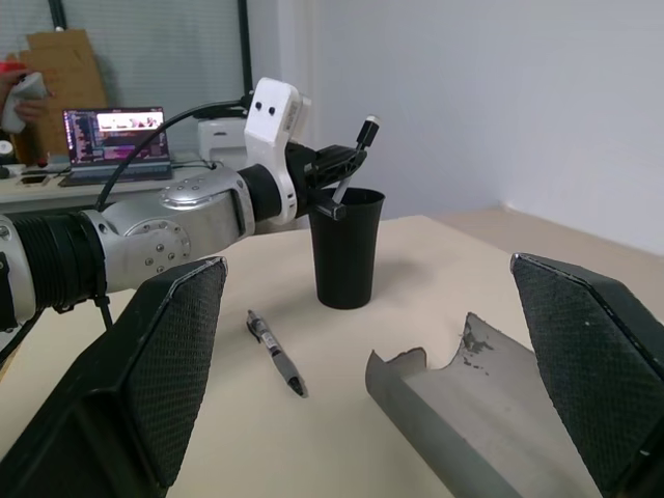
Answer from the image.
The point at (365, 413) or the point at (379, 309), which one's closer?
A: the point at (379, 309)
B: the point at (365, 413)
B

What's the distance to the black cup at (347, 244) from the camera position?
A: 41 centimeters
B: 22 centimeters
A

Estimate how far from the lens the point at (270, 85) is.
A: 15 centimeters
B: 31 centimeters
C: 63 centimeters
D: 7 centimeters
B

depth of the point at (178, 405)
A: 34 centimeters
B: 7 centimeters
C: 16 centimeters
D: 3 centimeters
B

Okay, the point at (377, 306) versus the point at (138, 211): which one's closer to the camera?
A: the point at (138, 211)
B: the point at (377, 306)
A

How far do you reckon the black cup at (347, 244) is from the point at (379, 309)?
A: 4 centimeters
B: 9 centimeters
B

